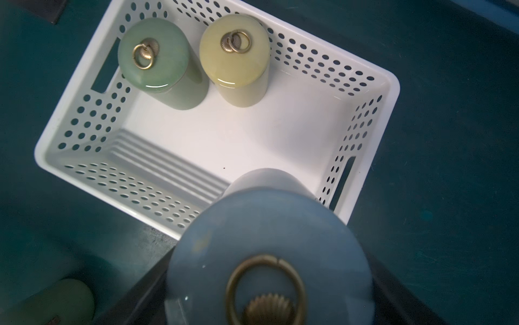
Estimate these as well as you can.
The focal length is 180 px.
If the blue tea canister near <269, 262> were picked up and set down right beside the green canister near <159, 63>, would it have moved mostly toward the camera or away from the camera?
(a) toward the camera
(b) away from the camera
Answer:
(b)
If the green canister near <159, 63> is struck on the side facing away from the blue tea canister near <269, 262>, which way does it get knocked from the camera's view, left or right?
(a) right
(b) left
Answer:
(a)
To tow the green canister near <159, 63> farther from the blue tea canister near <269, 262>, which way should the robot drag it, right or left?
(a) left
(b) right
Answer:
(a)
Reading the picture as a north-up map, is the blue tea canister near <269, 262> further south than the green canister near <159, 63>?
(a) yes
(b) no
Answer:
(a)
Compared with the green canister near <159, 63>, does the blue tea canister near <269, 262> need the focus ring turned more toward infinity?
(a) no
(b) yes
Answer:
(a)
